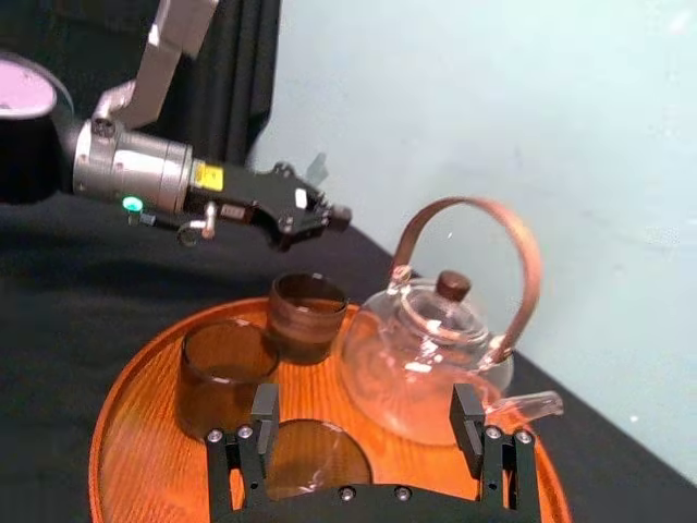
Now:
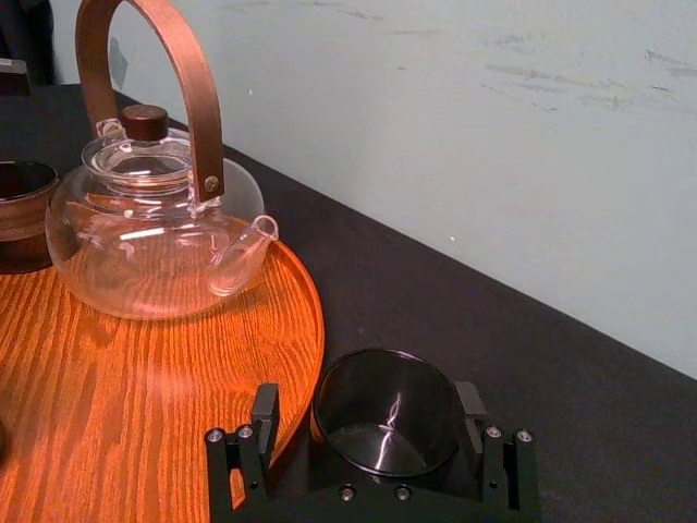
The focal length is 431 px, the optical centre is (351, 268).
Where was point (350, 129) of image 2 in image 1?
[548, 295]
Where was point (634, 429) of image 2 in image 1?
out of view
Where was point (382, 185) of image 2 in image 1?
[569, 350]
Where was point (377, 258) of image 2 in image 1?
[568, 421]
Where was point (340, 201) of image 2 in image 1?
[517, 349]
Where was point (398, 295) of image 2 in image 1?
[598, 467]
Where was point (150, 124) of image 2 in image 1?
[461, 290]
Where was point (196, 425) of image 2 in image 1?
out of view
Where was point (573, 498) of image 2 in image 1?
out of view
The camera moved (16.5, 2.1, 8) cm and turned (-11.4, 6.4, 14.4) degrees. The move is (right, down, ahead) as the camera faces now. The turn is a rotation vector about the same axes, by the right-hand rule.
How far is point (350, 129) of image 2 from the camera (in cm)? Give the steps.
Match in image 1: (548, 295)
Lens distortion: small
Corrected for the turn = (548, 295) rotated by (11.4, -6.4, -14.4) degrees = (486, 167)
Parallax in x = 486 - 350 = 136 px
Pixels from centre = 486 - 351 = 135 px
Depth = (focal length * move right - pixels from centre * move ahead) / parallax = (431 * 16.5 - 135 * 8) / 136 = (7111.5 - 1080) / 136 = 6031.5 / 136 = 44.3 cm
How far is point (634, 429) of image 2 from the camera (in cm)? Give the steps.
Match in image 1: out of view, so can't triangulate
Estimated depth ~ 25.7 cm
